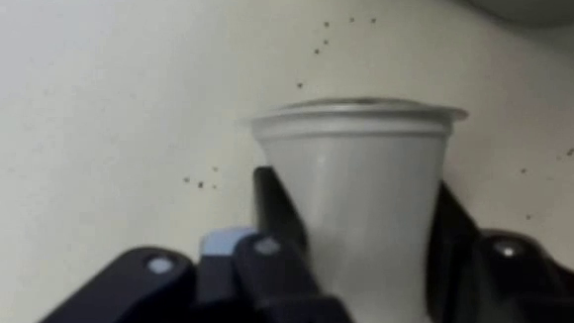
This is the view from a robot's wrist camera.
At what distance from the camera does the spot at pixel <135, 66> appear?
186 millimeters.
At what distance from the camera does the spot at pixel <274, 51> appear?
195 millimeters.
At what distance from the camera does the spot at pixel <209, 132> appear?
189 millimeters.
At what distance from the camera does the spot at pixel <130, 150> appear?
183 millimeters.
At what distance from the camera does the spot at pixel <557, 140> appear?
212 millimeters.
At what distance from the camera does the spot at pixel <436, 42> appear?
206 millimeters.
